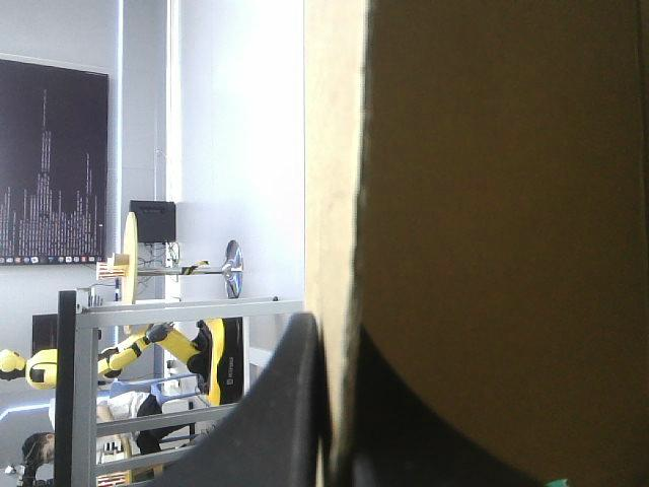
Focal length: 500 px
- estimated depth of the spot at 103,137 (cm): 378
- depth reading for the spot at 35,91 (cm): 363
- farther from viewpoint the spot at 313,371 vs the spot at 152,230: spot at 152,230
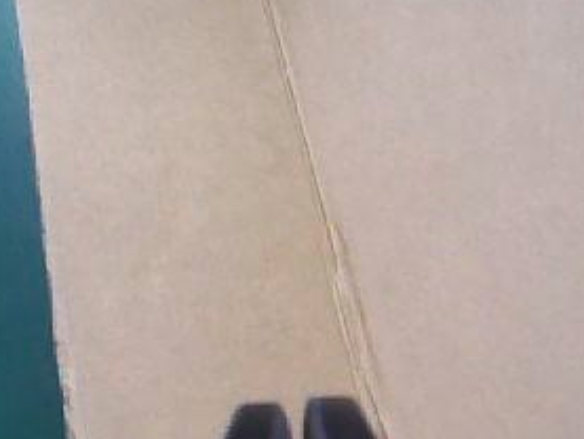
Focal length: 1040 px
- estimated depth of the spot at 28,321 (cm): 36
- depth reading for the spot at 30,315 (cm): 36
